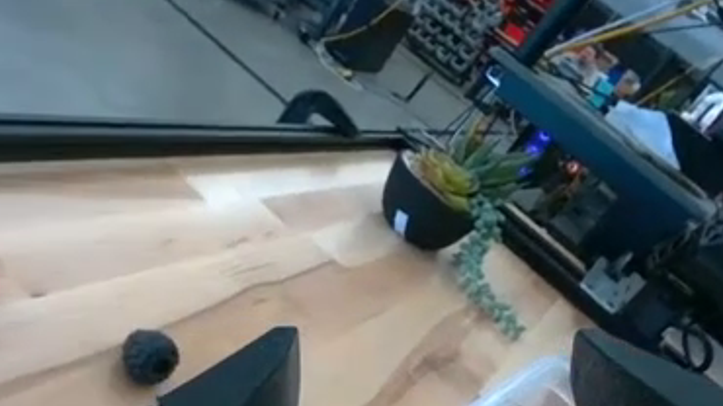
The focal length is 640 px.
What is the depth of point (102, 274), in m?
0.33
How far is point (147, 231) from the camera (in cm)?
37.7
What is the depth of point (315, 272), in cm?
45.1
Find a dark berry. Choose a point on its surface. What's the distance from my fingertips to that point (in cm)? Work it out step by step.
Where the fingertips would meet: at (439, 354), depth ≈ 11.0 cm
Dark berry: at (151, 356), depth ≈ 27.8 cm
Ahead = object depth − fingertip depth = 27.8 − 11.0 = 16.8 cm
Right of the fingertips ≈ -11.1 cm
Down from the fingertips ≈ 3.1 cm
Total distance = √(ahead² + right² + down²) = √(16.8² + (-11.1)² + 3.1²) = 20.4 cm
